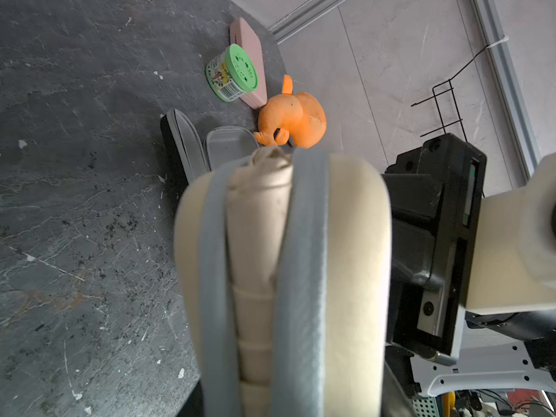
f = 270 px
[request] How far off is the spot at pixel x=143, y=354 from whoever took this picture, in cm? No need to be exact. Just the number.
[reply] 24
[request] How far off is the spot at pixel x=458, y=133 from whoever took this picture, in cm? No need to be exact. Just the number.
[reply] 63
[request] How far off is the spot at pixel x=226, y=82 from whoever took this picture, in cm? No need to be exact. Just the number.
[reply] 41
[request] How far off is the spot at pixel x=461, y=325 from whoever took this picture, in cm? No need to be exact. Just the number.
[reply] 11
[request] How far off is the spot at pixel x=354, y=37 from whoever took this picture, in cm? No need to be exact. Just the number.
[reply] 70
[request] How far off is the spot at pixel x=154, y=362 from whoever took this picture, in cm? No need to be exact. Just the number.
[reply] 25
